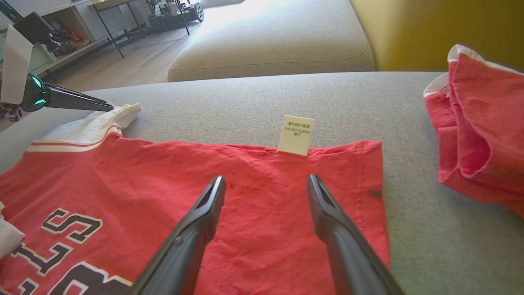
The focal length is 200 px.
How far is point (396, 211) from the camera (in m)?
0.14
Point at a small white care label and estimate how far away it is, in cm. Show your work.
Position in the image: (296, 135)
Opposite edges: (292, 153), (300, 117)
Span in pixels = √((300 - 292)² + (153 - 117)²) = 37 px
Physical span ≈ 3.1 cm
Depth = focal length · physical span / span in pixels = 200 · 3.1 / 37 = 16.8 cm
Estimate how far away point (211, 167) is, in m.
0.18
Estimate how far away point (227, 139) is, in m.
0.21
